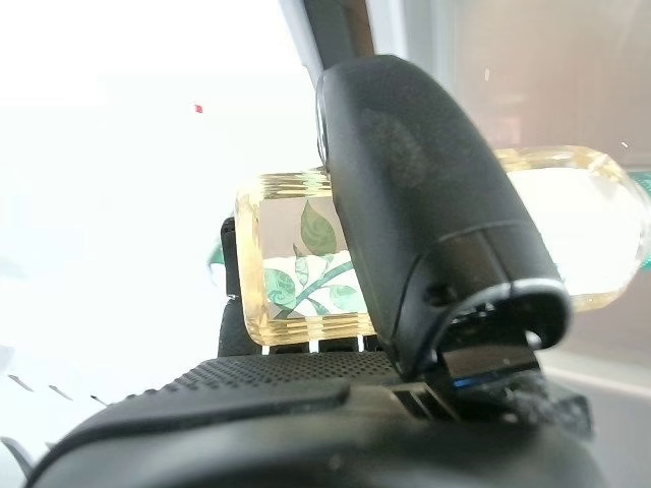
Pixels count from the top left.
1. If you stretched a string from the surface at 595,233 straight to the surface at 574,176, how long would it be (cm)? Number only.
1.9
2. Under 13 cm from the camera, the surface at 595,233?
yes
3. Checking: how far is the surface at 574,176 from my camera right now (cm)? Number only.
9.6
